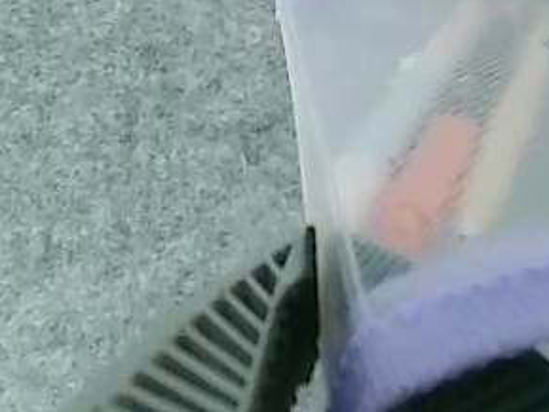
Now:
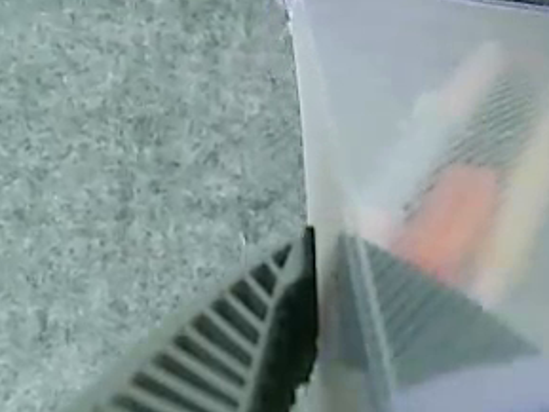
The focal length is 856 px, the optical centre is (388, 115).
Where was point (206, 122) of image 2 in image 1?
[209, 50]
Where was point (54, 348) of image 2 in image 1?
[56, 268]
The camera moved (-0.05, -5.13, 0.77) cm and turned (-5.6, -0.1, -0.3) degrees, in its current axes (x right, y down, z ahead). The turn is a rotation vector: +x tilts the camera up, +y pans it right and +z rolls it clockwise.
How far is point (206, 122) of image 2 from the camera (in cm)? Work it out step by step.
Same point in image 1: (209, 50)
Lens distortion: small
Corrected for the turn = (209, 50) rotated by (5.6, 0.1, 0.3) degrees = (209, -36)
Disparity in y = -36 - 122 = -158 px
Pixels from centre = -36 - 115 = -151 px
Depth = (focal length × move down - pixels from centre × move ahead) / disparity = (856 × (-5.13) - (-151) × 0.77) / (-158) = (-4391.28 - (-116.27)) / (-158) = -4275.01 / (-158) = 27.1 cm
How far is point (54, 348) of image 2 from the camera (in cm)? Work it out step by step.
Same point in image 1: (56, 268)
Lens distortion: small
Corrected for the turn = (56, 268) rotated by (5.6, 0.1, 0.3) degrees = (61, 181)
Disparity in y = 181 - 348 = -167 px
Pixels from centre = 181 - 115 = 66 px
Depth = (focal length × move down - pixels from centre × move ahead) / disparity = (856 × (-5.13) - 66 × 0.77) / (-167) = (-4391.28 - 50.82) / (-167) = -4442.1 / (-167) = 26.6 cm
